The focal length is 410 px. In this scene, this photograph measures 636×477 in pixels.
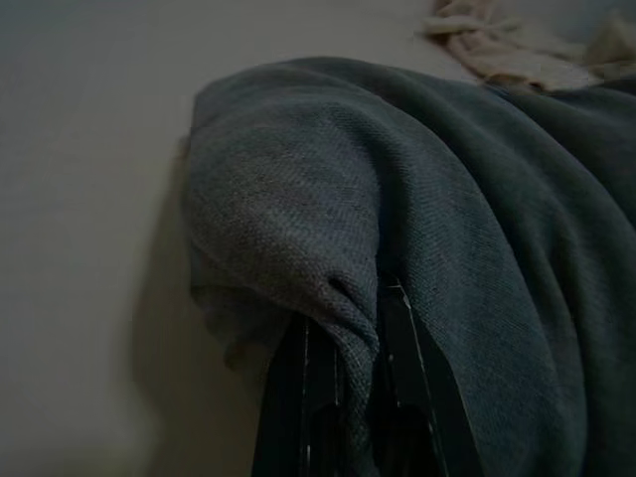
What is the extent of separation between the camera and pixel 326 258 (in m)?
0.076

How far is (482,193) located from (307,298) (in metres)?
0.077

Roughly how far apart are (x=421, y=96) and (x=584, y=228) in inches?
2.76

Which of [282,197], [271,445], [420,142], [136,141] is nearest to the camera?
[271,445]

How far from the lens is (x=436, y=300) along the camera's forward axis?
0.100m

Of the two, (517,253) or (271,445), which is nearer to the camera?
(271,445)

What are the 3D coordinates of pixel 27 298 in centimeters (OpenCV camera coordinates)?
(-15.8, 3.3, 21.9)

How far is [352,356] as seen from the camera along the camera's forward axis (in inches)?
2.88

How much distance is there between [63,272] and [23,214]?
5.6cm

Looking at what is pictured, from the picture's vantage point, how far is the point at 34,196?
269mm

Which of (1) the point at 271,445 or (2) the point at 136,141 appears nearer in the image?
(1) the point at 271,445

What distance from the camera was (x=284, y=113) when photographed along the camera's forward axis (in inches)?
4.41

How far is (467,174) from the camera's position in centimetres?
12.1

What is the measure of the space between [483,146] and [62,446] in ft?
0.690

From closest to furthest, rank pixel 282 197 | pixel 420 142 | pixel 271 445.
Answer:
pixel 271 445 → pixel 282 197 → pixel 420 142

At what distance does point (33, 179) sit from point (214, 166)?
24.4 centimetres

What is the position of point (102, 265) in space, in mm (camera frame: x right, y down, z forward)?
(-132, 17, 245)

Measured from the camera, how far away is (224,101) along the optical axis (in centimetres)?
18.2

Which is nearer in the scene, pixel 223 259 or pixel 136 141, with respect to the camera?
pixel 223 259

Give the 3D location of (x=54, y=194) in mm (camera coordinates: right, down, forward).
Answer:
(-181, -29, 274)

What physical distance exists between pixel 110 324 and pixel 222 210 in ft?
0.554

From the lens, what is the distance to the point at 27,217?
0.839 ft

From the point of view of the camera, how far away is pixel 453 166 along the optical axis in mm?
120
